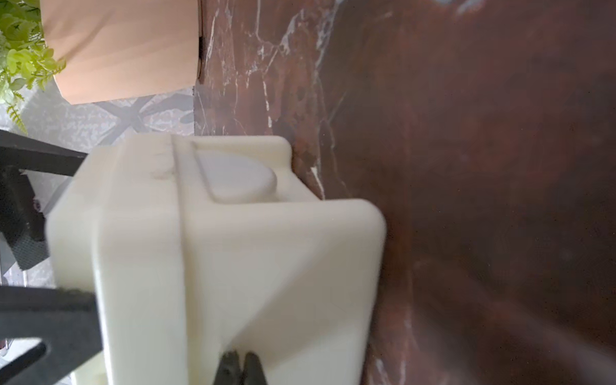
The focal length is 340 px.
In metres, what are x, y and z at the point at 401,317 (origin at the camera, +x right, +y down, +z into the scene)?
(0.024, 0.032, 0.105)

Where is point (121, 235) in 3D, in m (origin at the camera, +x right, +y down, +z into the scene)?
(-0.045, 0.010, 0.077)

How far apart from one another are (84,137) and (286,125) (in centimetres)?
58.2

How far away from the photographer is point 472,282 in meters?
0.083

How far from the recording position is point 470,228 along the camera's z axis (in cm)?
8.2

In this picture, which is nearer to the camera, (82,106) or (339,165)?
(339,165)

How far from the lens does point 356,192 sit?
12.0 cm

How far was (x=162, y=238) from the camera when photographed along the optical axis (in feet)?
0.262

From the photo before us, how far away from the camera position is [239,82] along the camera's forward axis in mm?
258

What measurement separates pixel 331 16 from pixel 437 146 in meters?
0.065

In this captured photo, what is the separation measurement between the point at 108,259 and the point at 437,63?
0.288ft

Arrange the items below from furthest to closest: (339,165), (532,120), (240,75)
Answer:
1. (240,75)
2. (339,165)
3. (532,120)

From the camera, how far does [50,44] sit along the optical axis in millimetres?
331

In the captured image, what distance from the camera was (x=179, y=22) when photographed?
1.311ft

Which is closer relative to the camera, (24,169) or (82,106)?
(24,169)

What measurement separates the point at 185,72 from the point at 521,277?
45.5cm

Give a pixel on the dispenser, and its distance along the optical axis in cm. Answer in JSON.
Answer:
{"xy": [209, 258], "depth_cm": 8.6}

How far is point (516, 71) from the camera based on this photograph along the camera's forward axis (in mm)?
69
